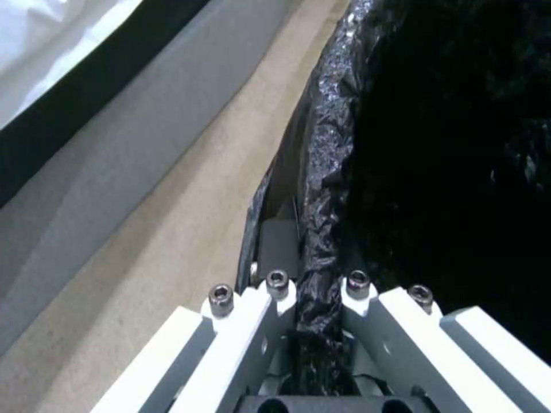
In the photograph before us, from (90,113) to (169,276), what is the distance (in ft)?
0.792

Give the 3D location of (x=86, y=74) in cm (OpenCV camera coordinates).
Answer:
(-28.6, -15.2, 41.8)

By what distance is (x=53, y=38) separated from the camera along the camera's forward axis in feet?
1.107

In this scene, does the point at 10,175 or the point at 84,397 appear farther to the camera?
the point at 84,397

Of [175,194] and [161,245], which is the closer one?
[161,245]

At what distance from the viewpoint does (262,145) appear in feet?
2.156

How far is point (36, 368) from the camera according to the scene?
1.502 feet

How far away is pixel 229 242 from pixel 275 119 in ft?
0.941

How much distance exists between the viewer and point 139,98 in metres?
0.540

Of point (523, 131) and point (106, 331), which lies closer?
point (523, 131)

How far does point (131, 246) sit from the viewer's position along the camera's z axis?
55.9cm

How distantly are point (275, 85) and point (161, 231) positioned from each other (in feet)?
1.395

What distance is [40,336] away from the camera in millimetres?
485

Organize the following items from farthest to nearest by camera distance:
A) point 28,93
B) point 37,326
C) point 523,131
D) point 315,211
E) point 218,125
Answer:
point 218,125 → point 37,326 → point 28,93 → point 523,131 → point 315,211

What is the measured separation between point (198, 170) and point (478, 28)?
1.871ft

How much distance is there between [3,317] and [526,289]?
68.1 centimetres

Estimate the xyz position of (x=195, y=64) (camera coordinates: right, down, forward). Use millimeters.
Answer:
(-186, -247, 635)

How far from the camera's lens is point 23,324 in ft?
1.593

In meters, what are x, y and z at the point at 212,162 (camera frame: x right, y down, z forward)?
(-0.152, -0.083, 0.653)

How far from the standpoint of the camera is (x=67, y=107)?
1.334 feet

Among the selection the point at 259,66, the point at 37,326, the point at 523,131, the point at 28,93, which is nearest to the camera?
the point at 523,131

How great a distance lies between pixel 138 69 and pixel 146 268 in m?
0.277

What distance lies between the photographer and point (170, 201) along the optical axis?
1.991ft
